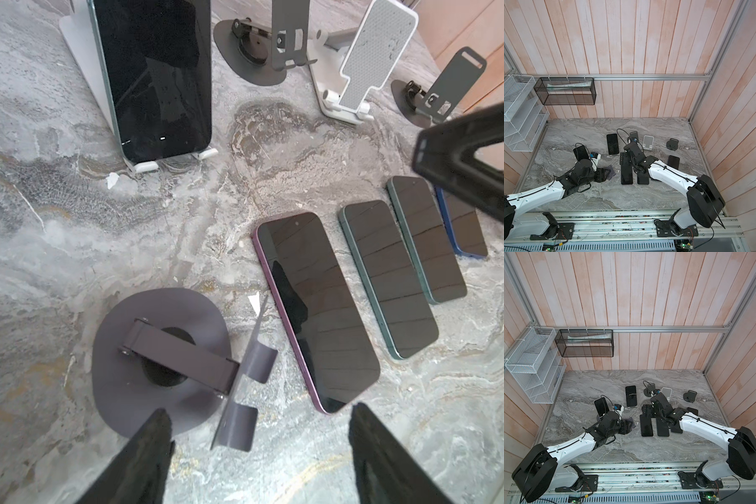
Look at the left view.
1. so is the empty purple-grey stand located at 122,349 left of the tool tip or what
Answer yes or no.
Yes
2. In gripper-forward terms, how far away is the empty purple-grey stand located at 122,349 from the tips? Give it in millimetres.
Approximately 60 millimetres
